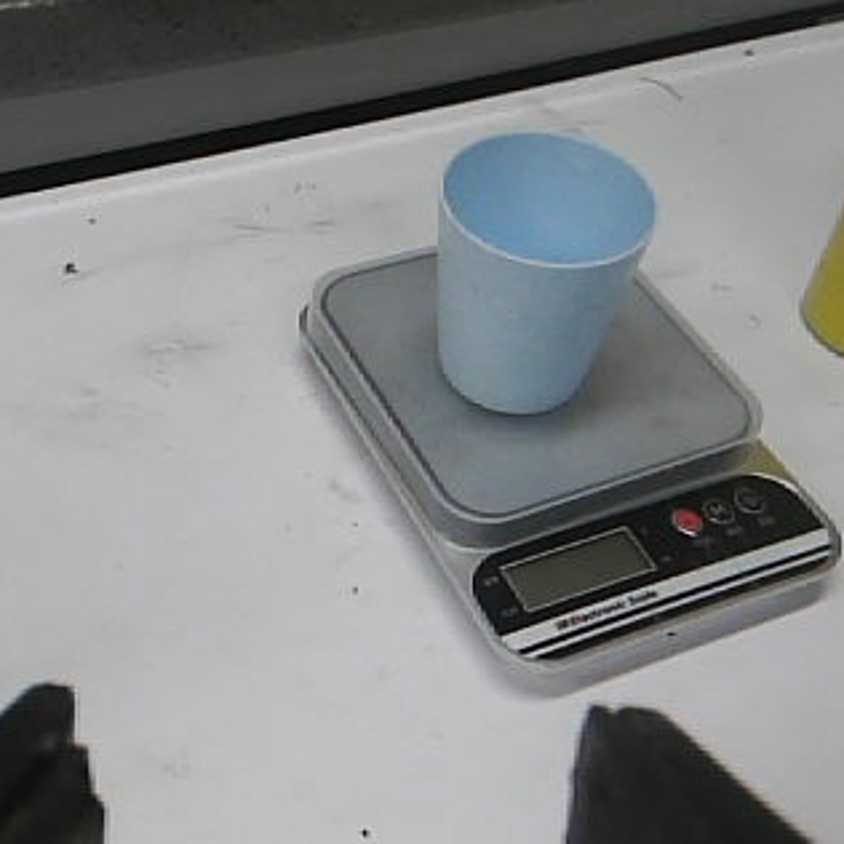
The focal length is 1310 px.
- Please tell me how long the cup is. Answer in mm.
- 99 mm
- The cup width, in mm?
- 66 mm
